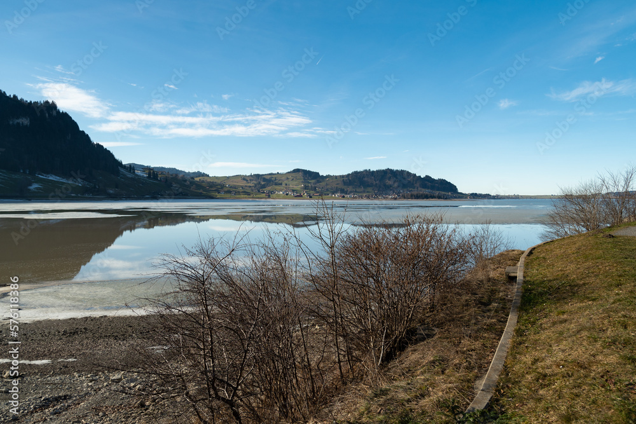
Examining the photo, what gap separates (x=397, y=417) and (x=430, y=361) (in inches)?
90.9

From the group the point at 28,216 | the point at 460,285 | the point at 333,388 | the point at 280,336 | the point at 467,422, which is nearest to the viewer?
the point at 467,422

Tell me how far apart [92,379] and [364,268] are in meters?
7.33

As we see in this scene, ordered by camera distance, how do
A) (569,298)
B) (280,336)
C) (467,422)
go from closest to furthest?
(467,422) → (280,336) → (569,298)

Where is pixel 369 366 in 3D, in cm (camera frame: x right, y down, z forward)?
(110, 327, 712)

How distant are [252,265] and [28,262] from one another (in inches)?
783

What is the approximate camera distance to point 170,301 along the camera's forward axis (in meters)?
13.0

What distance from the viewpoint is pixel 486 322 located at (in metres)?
9.02

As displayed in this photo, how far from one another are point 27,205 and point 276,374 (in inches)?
3679

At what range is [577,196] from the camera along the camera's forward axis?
1093 inches

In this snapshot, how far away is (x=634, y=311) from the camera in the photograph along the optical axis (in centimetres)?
667

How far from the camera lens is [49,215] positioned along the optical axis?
4844 centimetres

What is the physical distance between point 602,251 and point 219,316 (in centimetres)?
1286

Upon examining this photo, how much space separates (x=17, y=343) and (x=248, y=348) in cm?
883

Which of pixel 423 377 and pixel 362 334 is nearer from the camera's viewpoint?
pixel 423 377

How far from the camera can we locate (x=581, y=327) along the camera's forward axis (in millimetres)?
6660

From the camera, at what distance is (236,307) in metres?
6.04

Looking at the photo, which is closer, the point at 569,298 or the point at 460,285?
the point at 569,298

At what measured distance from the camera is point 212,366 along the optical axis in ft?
17.4

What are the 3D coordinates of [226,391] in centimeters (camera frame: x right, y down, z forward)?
(-154, 305, 570)

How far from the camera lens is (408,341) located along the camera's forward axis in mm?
8688

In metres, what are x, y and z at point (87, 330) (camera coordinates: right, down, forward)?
(-7.51, 3.87, 10.97)

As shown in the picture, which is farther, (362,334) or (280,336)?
(362,334)
